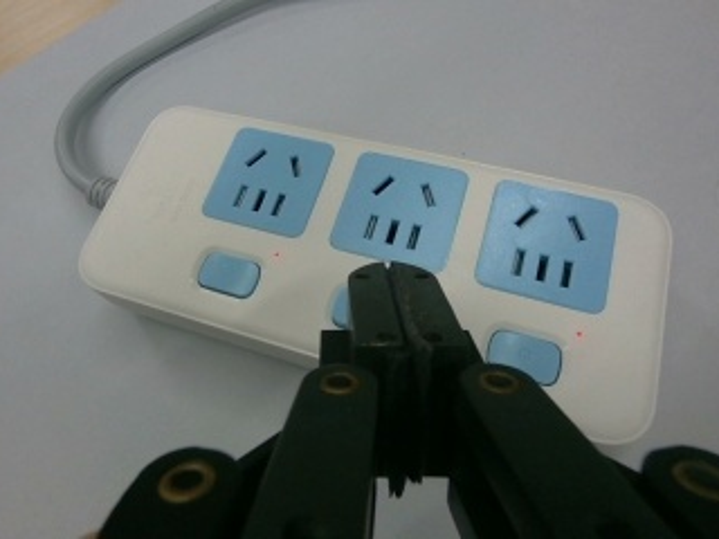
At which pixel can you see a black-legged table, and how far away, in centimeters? I can't see the black-legged table here.
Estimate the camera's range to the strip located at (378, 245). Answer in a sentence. The strip located at (378, 245) lies at roughly 14.0 centimetres from the camera.
